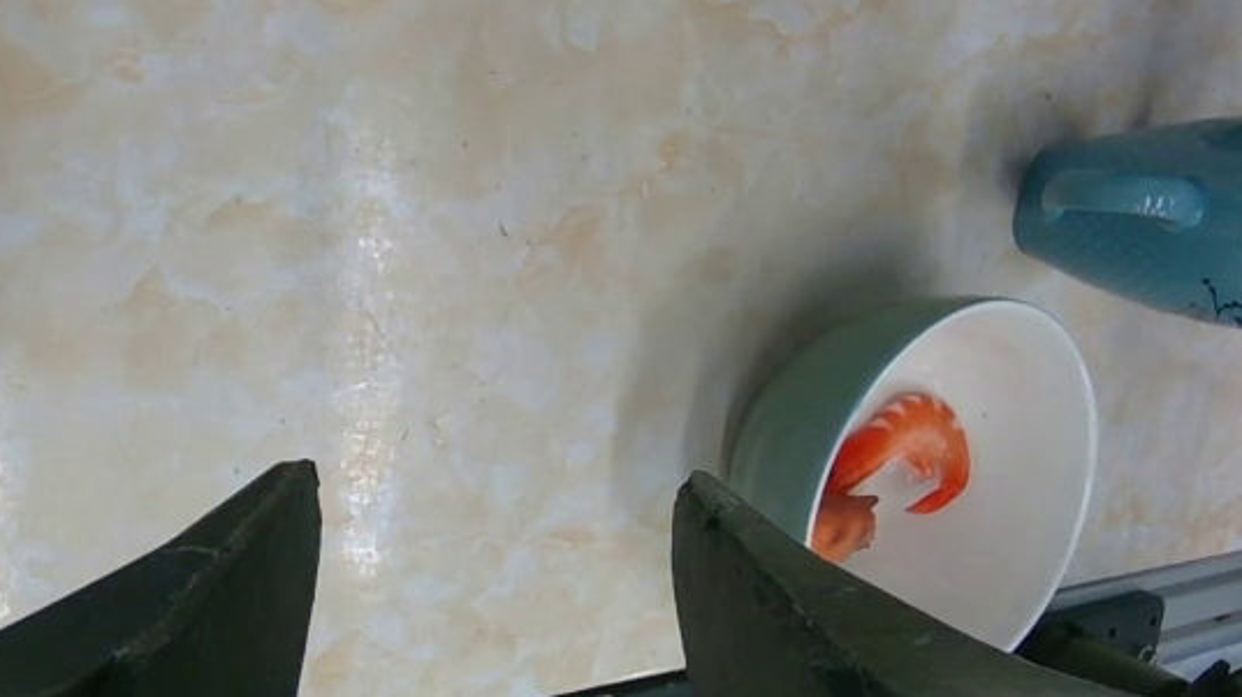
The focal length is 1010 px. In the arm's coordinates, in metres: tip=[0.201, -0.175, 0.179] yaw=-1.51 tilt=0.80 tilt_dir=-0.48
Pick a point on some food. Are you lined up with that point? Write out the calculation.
Food: at (916, 436)
Going straight down, the gripper lands at: (217, 327)
Gap right in the picture ~ 0.277 m
Gap up in the picture ~ -0.063 m
Picture right, in the arm's axes = (cos(yaw), sin(yaw)) = (cos(-1.51), sin(-1.51)) = (0.061, -0.998)
Picture up, in the arm's axes = (-sin(yaw), cos(yaw)) = (0.998, 0.061)
Move = gap right * picture right + gap up * picture up = 0.277 * (0.061, -0.998) + (-0.063) * (0.998, 0.061) = (-0.046, -0.280) m
New position = tip + move = (0.201, -0.175) + (-0.046, -0.280) = (0.155, -0.455) m
Length of the move = sqrt((-0.046)**2 + (-0.280)**2) = 0.284 m
Lined up (within 0.02 m)? 0.284 >= 0.02, so no
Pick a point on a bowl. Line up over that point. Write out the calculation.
Bowl: at (972, 561)
Going straight down, the gripper lands at: (217, 327)
Gap right in the picture ~ 0.295 m
Gap up in the picture ~ -0.114 m
Picture right, in the arm's axes = (cos(yaw), sin(yaw)) = (cos(-1.51), sin(-1.51)) = (0.061, -0.998)
Picture up, in the arm's axes = (-sin(yaw), cos(yaw)) = (0.998, 0.061)
Move = gap right * picture right + gap up * picture up = 0.295 * (0.061, -0.998) + (-0.114) * (0.998, 0.061) = (-0.096, -0.301) m
New position = tip + move = (0.201, -0.175) + (-0.096, -0.301) = (0.105, -0.476) m
Length of the move = sqrt((-0.096)**2 + (-0.301)**2) = 0.316 m
Lined up already (within 0.02 m)? 0.316 >= 0.02, so no
